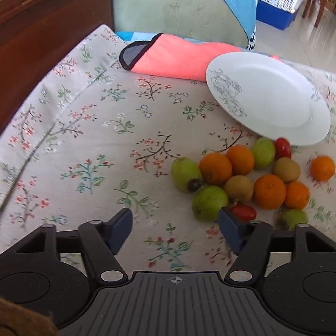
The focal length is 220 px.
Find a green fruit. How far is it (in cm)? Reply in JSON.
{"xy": [209, 203], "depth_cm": 17.9}
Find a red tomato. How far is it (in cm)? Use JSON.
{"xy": [244, 211], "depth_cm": 18.5}
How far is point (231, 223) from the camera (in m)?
0.110
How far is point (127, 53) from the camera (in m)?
0.355
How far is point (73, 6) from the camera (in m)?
0.266
